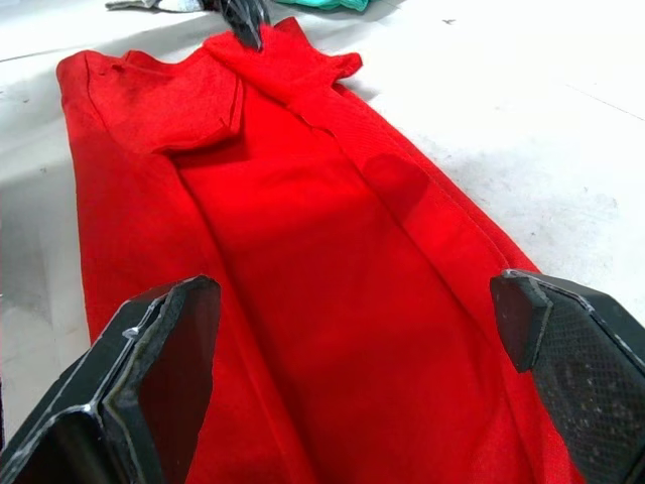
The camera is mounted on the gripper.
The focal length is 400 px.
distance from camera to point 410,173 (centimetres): 20
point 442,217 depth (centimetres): 18
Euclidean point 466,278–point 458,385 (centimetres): 5
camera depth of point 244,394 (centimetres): 14
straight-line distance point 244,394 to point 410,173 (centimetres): 13
